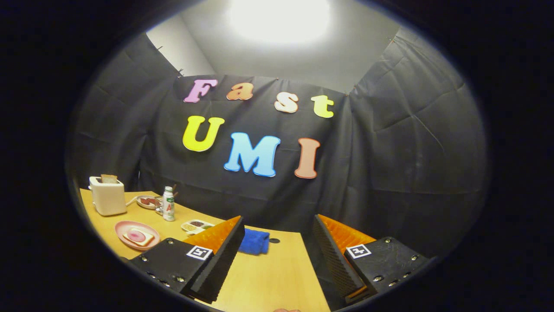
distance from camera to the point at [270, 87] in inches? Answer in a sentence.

It's roughly 27.0 inches from the lens.

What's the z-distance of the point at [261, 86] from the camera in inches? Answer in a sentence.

That's 26.9 inches.

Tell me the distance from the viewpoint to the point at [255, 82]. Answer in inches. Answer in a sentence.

The camera is 27.0 inches from the point at [255, 82].

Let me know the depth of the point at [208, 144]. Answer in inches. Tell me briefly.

Depth: 25.1 inches.

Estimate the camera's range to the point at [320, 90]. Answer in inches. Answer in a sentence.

It's 27.8 inches away.

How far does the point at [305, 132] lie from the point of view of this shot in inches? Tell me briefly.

26.6 inches, roughly.

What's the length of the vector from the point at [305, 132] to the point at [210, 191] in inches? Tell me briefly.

Roughly 22.6 inches in a straight line.

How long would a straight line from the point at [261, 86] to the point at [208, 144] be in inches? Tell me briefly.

Best guess: 18.2 inches.

